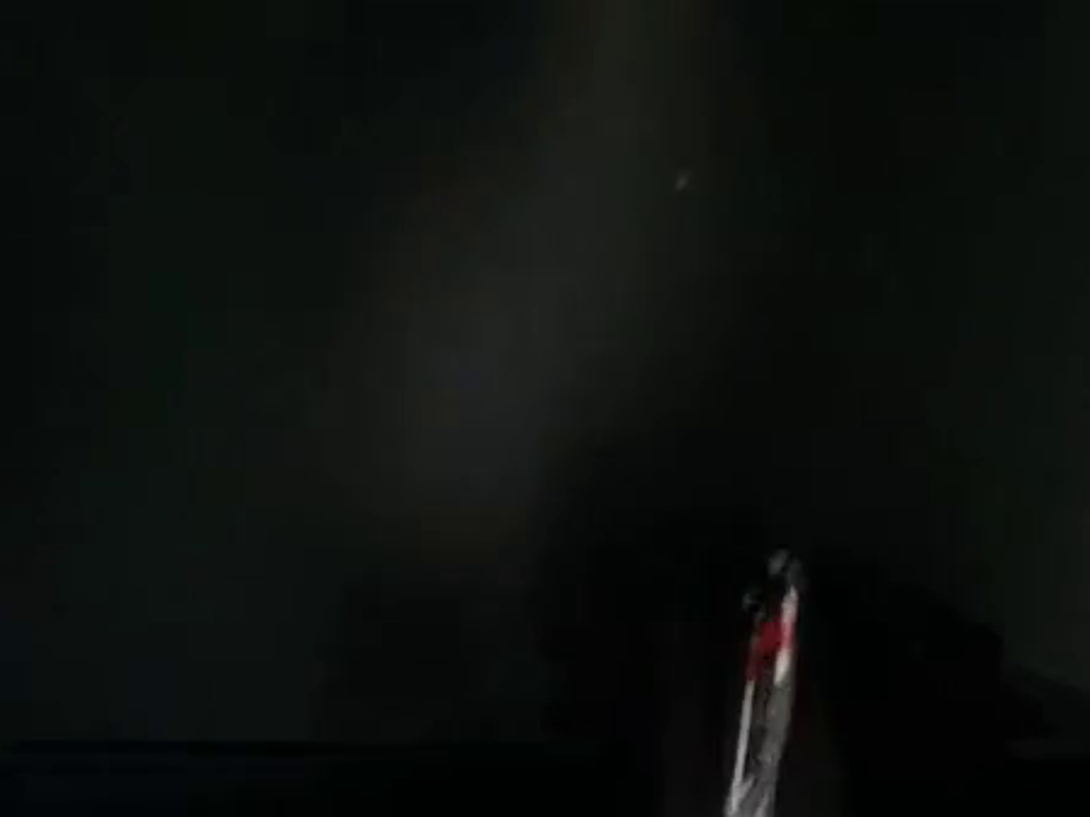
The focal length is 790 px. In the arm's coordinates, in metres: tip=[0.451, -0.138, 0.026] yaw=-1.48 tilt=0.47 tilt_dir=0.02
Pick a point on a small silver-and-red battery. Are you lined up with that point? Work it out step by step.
Small silver-and-red battery: pixel (757, 694)
Spot straight below the gripper: (716, 565)
Gap right in the picture ~ 0.007 m
Gap up in the picture ~ -0.021 m
Picture right, in the arm's axes = (cos(yaw), sin(yaw)) = (cos(-1.48), sin(-1.48)) = (0.091, -0.996)
Picture up, in the arm's axes = (-sin(yaw), cos(yaw)) = (0.996, 0.091)
Move = gap right * picture right + gap up * picture up = 0.007 * (0.091, -0.996) + (-0.021) * (0.996, 0.091) = (-0.020, -0.009) m
New position = tip + move = (0.451, -0.138) + (-0.020, -0.009) = (0.431, -0.147) m
Distance to move = sqrt((-0.020)**2 + (-0.009)**2) = 0.022 m
Lined up (within 0.02 m)? 0.022 >= 0.02, so no
